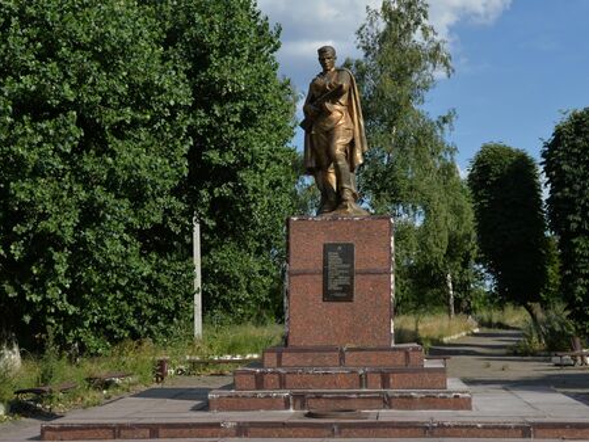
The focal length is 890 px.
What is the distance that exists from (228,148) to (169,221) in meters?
2.55

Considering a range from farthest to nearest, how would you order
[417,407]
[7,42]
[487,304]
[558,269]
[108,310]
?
[487,304] → [558,269] → [108,310] → [7,42] → [417,407]

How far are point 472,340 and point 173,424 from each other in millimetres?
34393

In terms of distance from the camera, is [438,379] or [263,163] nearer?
[438,379]

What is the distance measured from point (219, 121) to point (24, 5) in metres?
6.82

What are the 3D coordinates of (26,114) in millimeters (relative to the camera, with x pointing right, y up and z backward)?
(-5097, 2026, -17258)

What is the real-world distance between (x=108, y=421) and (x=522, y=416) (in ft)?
17.3

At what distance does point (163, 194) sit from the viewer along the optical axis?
21419 millimetres

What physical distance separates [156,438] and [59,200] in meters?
7.18

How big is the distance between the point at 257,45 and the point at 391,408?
1450cm

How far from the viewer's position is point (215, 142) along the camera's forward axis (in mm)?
23316

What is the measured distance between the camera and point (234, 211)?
24.9 metres

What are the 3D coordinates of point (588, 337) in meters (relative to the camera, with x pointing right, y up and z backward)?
(9.90, -3.94, -29.79)

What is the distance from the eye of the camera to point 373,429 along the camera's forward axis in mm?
10558

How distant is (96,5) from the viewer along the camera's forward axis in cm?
1842

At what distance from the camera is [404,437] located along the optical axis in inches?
412

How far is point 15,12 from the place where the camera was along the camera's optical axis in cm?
1714

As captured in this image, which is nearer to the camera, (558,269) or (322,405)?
(322,405)

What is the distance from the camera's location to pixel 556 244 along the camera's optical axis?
32648 mm

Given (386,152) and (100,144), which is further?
(386,152)

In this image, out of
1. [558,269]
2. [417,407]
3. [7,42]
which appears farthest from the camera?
[558,269]

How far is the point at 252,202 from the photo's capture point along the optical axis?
79.2 feet

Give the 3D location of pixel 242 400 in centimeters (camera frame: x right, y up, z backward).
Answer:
(-72, -247, -1233)
